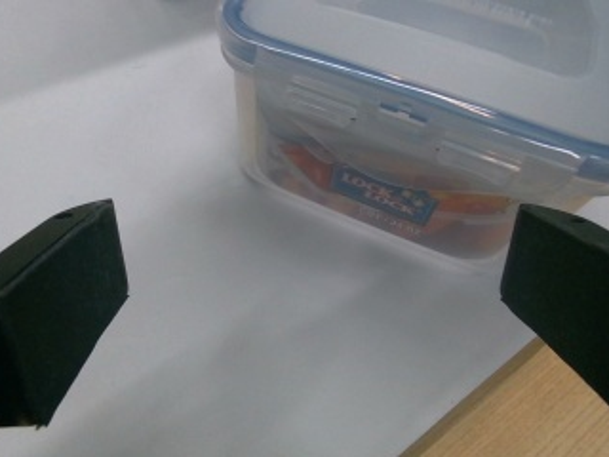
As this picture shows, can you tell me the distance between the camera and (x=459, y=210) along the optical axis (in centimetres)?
14.0

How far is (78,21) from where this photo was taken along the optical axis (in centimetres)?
21.8

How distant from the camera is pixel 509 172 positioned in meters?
0.114

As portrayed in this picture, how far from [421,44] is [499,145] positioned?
147mm

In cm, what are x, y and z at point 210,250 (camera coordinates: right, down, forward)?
(-3.5, 0.8, 15.1)

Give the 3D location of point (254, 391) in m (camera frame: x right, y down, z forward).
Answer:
(-0.016, 0.050, 0.125)

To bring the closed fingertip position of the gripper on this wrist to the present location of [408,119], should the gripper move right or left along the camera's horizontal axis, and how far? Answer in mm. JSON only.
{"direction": "right", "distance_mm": 23}

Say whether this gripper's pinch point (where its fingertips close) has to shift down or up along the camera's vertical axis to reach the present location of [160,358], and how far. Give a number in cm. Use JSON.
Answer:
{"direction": "down", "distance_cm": 3.9}

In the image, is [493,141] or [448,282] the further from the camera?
[448,282]

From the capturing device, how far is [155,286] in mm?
140

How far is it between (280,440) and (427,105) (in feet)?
0.334

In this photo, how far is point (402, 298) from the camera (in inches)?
5.85

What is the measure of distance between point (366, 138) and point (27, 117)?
0.499 feet

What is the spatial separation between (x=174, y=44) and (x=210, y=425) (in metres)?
0.186

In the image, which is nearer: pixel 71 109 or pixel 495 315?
pixel 495 315

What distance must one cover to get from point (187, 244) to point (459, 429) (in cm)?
10.9

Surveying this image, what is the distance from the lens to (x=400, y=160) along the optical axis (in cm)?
13.0

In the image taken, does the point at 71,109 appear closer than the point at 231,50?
No

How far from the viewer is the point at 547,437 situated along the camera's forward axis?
132mm

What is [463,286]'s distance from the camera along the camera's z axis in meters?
0.154

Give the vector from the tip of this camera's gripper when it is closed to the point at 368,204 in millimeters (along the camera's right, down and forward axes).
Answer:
(19, -11, 44)

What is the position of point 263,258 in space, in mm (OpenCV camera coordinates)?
(-15, 11, 151)

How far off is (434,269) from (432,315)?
0.060 feet

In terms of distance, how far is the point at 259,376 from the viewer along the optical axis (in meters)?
0.128

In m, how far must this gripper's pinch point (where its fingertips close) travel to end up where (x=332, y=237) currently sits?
0.048

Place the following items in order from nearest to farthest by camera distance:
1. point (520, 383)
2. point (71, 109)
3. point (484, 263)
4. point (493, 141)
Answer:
1. point (493, 141)
2. point (520, 383)
3. point (484, 263)
4. point (71, 109)

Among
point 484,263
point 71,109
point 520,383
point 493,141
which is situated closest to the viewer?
point 493,141
